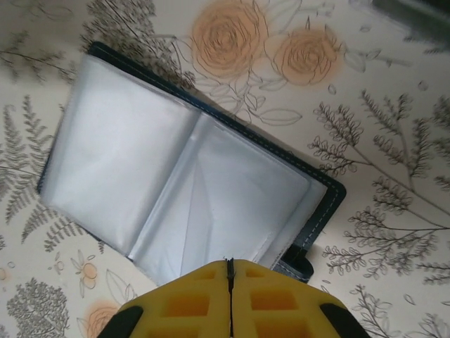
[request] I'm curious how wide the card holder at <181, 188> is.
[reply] approximately 9.8 centimeters
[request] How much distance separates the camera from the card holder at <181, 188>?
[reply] approximately 14.4 centimeters
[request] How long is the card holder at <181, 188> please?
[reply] approximately 15.2 centimeters
